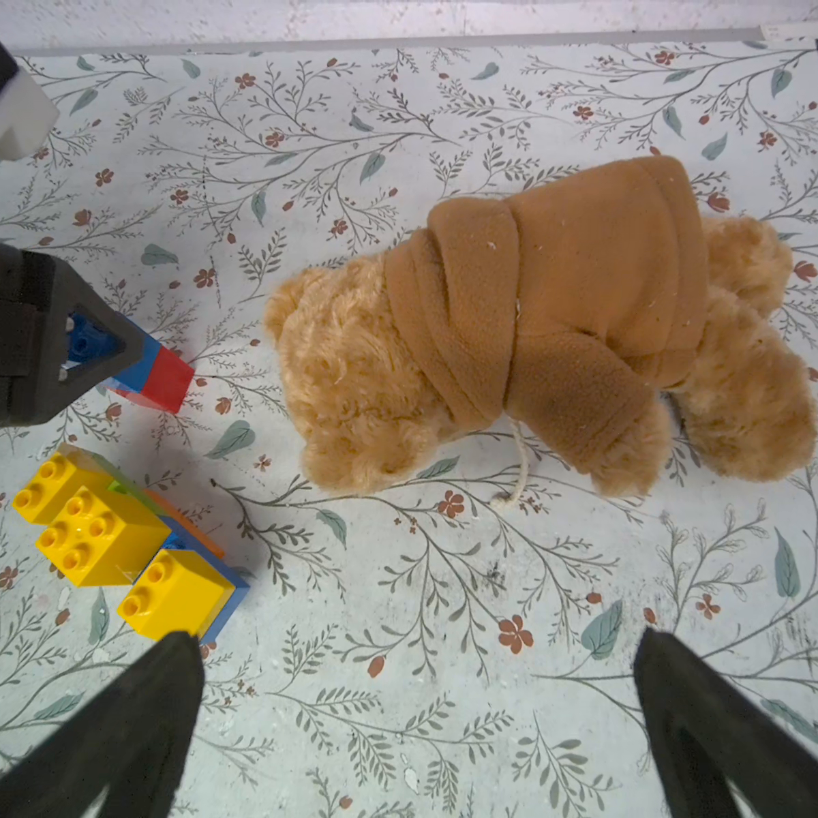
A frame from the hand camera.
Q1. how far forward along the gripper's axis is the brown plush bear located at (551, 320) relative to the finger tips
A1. 13.8cm

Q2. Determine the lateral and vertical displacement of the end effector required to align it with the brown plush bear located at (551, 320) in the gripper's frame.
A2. 5.7cm right, 2.6cm up

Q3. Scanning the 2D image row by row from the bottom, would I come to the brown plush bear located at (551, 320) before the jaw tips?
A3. no

